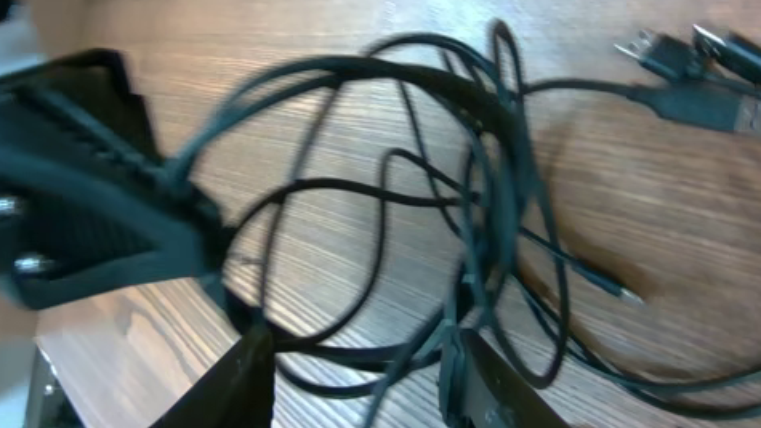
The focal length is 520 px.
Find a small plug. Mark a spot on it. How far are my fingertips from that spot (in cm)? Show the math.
Where the fingertips would meet: pixel (363, 351), depth ≈ 9.5 cm
Small plug: pixel (664, 55), depth ≈ 20.4 cm
Ahead = object depth - fingertip depth = 20.4 - 9.5 = 10.9 cm
Right of the fingertips ≈ 11.8 cm
Down from the fingertips ≈ -7.6 cm
Total distance = √(ahead² + right² + down²) = √(10.9² + 11.8² + (-7.6)²) = 17.8 cm
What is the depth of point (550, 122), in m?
0.242
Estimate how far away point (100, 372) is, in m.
0.596
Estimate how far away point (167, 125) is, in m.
0.528
